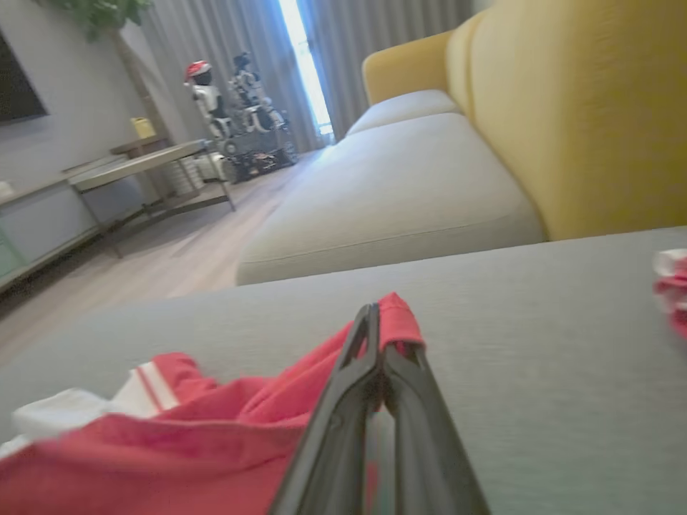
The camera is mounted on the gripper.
<question>Checking: how far is point (78, 150) from my camera right now? Round it. Reply in plain English.</question>
<answer>Point (78, 150) appears at a camera distance of 280 centimeters.</answer>
<question>Judge whether point (353, 165) lies more than 47 centimeters away from the camera. (Y/N)</question>
<answer>Y</answer>
<question>Please determine whether point (588, 200) is closer to the camera than point (626, 356). (Y/N)</question>
<answer>N</answer>
<question>Give the depth of point (352, 152) relative to the camera. Round it. Reply in plain English.</question>
<answer>Measured from the camera, point (352, 152) is 115 centimeters away.</answer>
<question>Let me know the depth of point (168, 106). Round it. Reply in plain English.</question>
<answer>The depth of point (168, 106) is 368 centimeters.</answer>
<question>I want to know how far point (287, 46) is from the camera. Round it. Reply in plain English.</question>
<answer>In camera coordinates, point (287, 46) has a depth of 352 centimeters.</answer>
